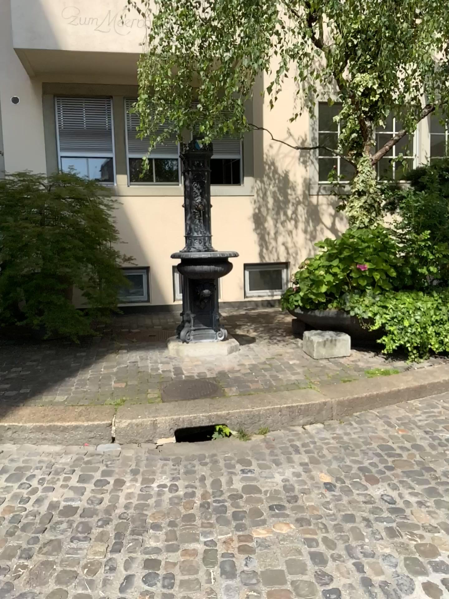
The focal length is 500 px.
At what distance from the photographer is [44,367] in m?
4.61

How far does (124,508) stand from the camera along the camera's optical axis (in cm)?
250

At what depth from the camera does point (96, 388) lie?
416 cm

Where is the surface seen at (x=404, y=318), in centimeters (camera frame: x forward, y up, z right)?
(461, -19, 165)

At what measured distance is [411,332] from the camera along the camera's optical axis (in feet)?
15.0

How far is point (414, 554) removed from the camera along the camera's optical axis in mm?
2088

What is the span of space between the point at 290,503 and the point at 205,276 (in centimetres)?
254

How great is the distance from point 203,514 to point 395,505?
94 cm

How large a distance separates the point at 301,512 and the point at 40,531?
4.02 ft

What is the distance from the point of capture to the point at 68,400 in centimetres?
393

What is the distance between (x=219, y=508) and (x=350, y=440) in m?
1.19

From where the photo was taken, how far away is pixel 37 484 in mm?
2742

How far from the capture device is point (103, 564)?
2057mm

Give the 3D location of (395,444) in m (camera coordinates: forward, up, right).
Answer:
(3.18, -0.93, 1.08)

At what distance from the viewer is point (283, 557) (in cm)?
208

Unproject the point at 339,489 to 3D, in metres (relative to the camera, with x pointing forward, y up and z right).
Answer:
(2.64, -1.01, 0.60)
